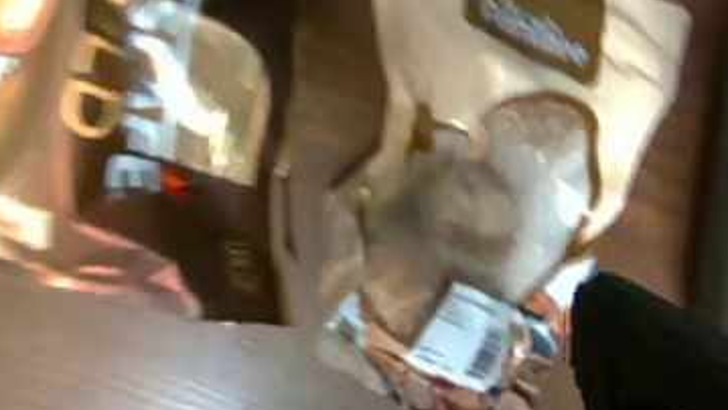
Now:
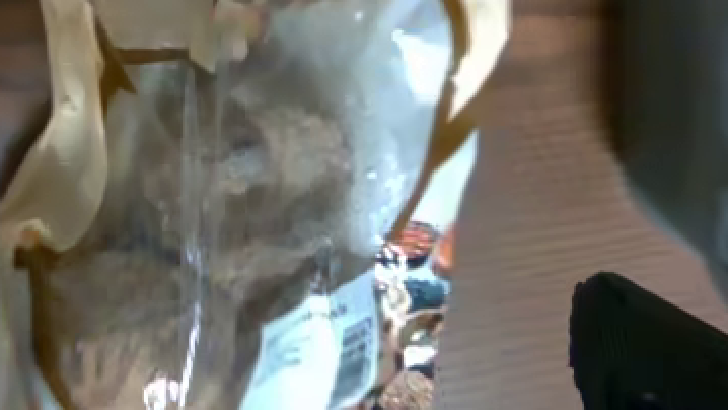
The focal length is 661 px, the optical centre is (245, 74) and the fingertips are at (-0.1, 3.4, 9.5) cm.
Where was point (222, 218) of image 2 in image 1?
[447, 233]
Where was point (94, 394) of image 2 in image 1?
[374, 272]
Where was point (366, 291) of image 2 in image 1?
[507, 316]
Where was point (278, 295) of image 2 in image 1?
[464, 279]
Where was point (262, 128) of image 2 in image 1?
[478, 196]
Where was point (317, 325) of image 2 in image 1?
[477, 312]
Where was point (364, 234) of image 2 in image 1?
[514, 283]
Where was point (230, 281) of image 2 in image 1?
[444, 259]
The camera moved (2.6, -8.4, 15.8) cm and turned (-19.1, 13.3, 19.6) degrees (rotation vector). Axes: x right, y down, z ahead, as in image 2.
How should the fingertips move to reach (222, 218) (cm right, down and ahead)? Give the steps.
Same point in image 1: (447, 233)
Lens distortion: small
Without the rotation = (447, 233) rotated by (19.1, -13.3, -19.6) degrees = (290, -37)
Parallax in y = -37 - 218 = -255 px
Pixels from centre = -37 - 74 = -111 px
Depth = (focal length * move down - pixels from centre * move ahead) / parallax = (661 * (-8.4) - (-111) * 15.8) / (-255) = (-5552.4 - (-1753.8)) / (-255) = -3798.6 / (-255) = 14.9 cm
Right of the camera = (x - centre x) * depth / focal length = (222 - 245) * 14.9 / 661 = -0.5 cm
Down from the camera = (y - centre y) * depth / focal length = (218 - 74) * 14.9 / 661 = 3.2 cm
From the fingertips = (right, down, depth) - fingertips = (-0.5, 3.2, 14.9) - (-0.1, 3.4, 9.5) = (-0.4, -0.2, 5.4) cm
Between the fingers? no
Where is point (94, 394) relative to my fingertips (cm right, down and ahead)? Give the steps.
Same point in image 1: (374, 272)
Lens distortion: small
Without the rotation = (374, 272) rotated by (19.1, -13.3, -19.6) degrees = (238, 22)
Parallax in y = 22 - 394 = -372 px
Pixels from centre = 22 - 74 = -52 px
Depth = (focal length * move down - pixels from centre * move ahead) / parallax = (661 * (-8.4) - (-52) * 15.8) / (-372) = (-5552.4 - (-821.6)) / (-372) = -4730.8 / (-372) = 12.7 cm
Right of the camera = (x - centre x) * depth / focal length = (94 - 245) * 12.7 / 661 = -2.9 cm
Down from the camera = (y - centre y) * depth / focal length = (394 - 74) * 12.7 / 661 = 6.1 cm
From the fingertips = (right, down, depth) - fingertips = (-2.9, 6.1, 12.7) - (-0.1, 3.4, 9.5) = (-2.8, 2.7, 3.2) cm
Between the fingers? no
